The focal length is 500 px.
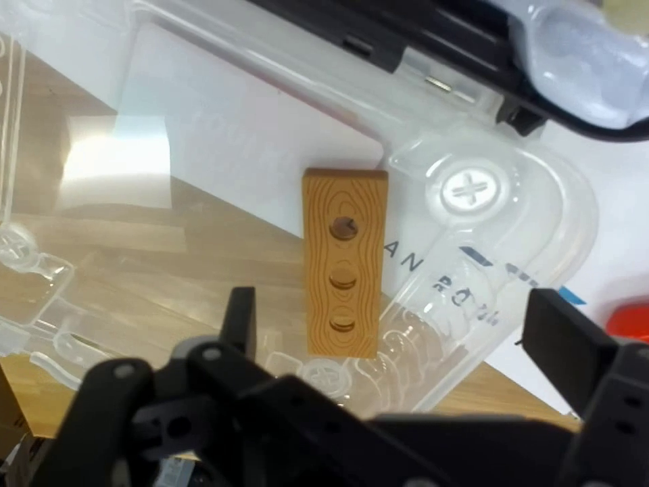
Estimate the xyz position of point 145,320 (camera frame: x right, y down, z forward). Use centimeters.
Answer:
(-11.1, 4.8, 30.3)

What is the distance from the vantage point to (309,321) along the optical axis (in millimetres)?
269

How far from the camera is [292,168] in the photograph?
9.27 inches

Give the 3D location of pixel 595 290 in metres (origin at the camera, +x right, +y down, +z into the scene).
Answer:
(0.140, 0.024, 0.264)

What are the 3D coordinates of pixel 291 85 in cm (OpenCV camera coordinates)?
(-1.4, -6.7, 21.1)

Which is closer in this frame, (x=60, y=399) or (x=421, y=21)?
(x=421, y=21)

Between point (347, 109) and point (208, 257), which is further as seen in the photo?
point (208, 257)

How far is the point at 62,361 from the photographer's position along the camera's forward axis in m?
0.289

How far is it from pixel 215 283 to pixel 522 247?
0.168 m

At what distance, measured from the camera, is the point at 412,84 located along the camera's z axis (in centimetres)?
20.0

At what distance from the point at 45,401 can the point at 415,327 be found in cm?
51.2

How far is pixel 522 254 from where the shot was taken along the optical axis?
255 millimetres

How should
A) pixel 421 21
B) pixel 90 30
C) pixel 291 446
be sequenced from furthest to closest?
pixel 90 30
pixel 421 21
pixel 291 446

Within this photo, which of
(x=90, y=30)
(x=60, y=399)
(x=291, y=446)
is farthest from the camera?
(x=60, y=399)

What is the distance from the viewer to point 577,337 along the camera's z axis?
0.437ft

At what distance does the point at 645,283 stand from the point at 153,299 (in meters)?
0.272

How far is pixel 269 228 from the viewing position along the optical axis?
10.27 inches

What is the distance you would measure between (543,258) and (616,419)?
178 mm

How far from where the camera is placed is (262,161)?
23.5 cm

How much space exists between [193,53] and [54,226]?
139 mm

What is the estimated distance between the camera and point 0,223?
10.74 inches

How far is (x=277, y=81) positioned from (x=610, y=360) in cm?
15.8
